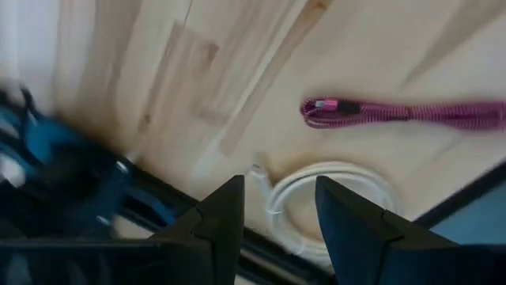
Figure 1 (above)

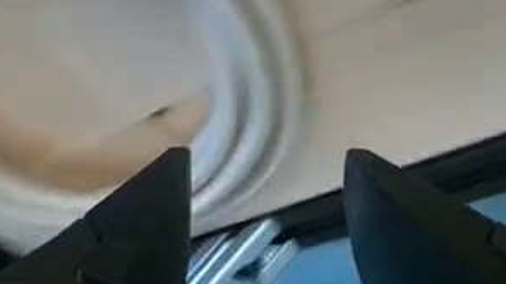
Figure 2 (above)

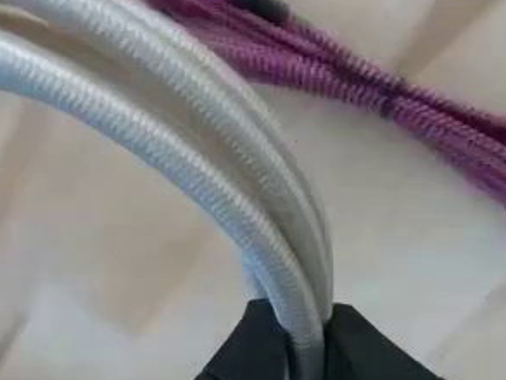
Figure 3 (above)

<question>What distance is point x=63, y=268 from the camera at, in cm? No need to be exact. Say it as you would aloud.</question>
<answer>twenty-one centimetres</answer>
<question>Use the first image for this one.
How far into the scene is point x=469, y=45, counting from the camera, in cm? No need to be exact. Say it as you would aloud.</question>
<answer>twenty centimetres</answer>
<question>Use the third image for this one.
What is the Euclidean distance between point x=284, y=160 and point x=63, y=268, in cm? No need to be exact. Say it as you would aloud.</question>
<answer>fifteen centimetres</answer>
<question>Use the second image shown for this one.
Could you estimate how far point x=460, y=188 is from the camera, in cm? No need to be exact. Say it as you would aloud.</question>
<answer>sixteen centimetres</answer>
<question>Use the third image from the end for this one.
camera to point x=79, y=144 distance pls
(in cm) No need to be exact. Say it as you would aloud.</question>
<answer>twenty-eight centimetres</answer>
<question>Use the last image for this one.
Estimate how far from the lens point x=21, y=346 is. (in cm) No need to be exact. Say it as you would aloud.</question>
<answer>twenty-two centimetres</answer>
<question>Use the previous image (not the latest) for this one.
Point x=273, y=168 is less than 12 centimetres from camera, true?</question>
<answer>no</answer>
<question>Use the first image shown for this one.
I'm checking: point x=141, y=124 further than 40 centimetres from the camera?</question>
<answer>no</answer>
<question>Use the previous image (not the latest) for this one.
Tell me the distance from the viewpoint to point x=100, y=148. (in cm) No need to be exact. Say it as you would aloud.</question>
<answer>seventeen centimetres</answer>
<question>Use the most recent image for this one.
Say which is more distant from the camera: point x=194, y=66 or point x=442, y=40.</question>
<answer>point x=442, y=40</answer>
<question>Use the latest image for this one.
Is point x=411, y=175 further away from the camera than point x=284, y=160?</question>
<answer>yes</answer>
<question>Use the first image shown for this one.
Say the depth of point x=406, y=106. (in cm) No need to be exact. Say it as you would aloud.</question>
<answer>twenty-three centimetres</answer>
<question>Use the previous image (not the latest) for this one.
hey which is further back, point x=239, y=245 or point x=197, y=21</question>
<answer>point x=239, y=245</answer>
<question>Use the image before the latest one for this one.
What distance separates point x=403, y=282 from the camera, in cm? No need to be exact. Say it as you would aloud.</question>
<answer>eight centimetres</answer>
